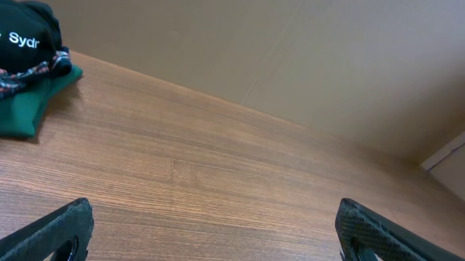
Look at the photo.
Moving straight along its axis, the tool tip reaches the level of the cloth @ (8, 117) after 188 mm.
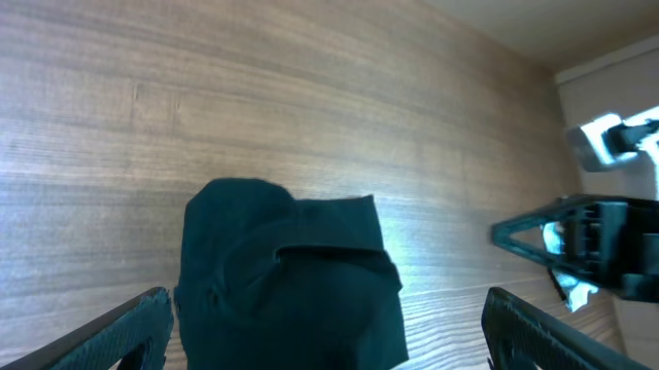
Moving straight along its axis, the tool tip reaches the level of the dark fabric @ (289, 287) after 166 mm.
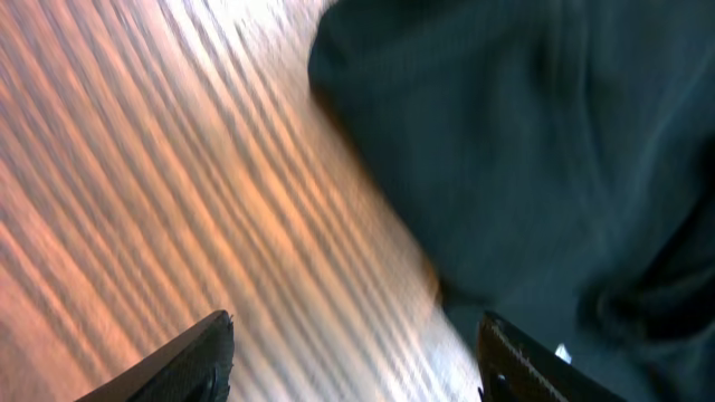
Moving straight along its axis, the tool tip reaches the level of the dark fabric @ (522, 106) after 65 mm.
